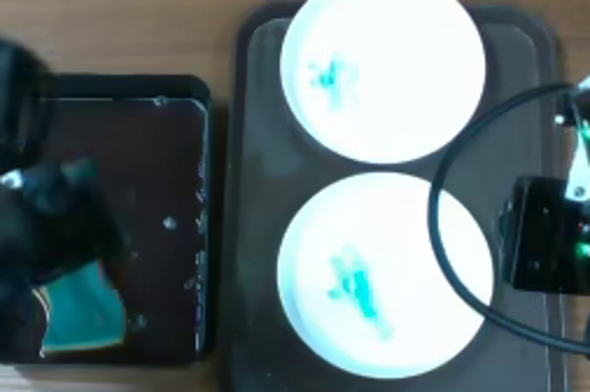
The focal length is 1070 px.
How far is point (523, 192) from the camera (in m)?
0.62
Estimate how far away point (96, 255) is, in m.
0.68
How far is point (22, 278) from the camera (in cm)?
65.6
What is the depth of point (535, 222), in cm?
61.9
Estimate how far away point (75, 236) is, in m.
0.66
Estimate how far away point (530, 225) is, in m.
0.62
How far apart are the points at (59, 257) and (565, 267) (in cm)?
30.5
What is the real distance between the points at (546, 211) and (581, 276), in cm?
4.5
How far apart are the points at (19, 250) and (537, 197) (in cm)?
30.0
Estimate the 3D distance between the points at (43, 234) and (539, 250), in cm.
29.7
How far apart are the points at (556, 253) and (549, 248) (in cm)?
0.5
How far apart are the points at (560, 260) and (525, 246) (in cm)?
2.2
